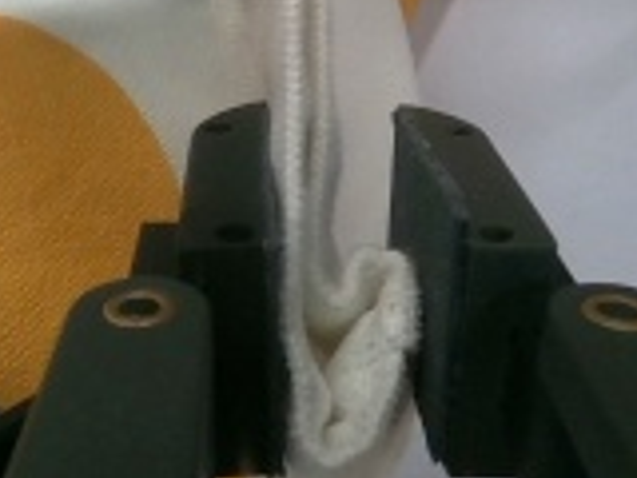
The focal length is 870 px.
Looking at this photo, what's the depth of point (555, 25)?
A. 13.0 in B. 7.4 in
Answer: B
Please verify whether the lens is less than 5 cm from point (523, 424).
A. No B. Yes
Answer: A
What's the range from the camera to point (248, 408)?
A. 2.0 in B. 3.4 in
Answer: B
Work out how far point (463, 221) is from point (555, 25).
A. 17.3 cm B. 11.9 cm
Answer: B
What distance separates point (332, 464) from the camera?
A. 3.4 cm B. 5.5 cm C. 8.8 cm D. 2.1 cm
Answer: C
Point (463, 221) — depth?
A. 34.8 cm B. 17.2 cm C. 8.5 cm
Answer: C
